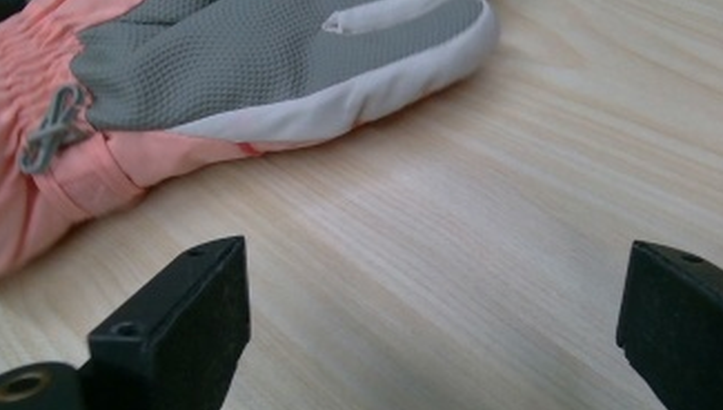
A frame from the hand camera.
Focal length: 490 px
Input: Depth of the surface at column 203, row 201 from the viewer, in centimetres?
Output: 16.4cm
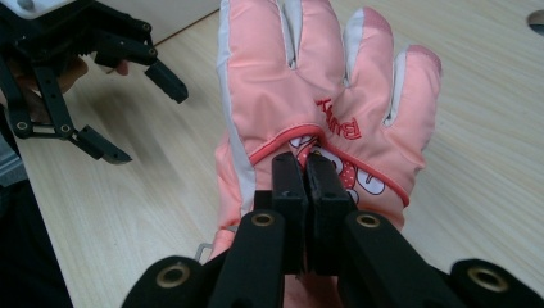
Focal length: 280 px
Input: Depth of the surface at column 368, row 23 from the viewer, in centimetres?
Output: 13.6cm
